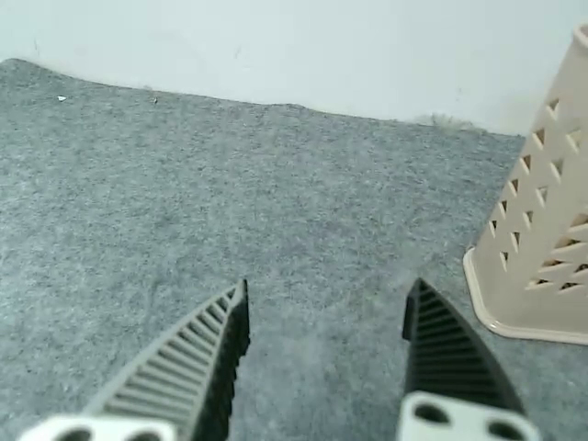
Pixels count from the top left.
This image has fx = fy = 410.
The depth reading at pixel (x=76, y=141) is 14.5 inches.
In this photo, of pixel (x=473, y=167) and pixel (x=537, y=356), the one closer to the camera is pixel (x=537, y=356).
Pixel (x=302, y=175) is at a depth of 13.1 inches.
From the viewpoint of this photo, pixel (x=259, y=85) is 18.6 inches away.
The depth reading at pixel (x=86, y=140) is 14.6 inches.
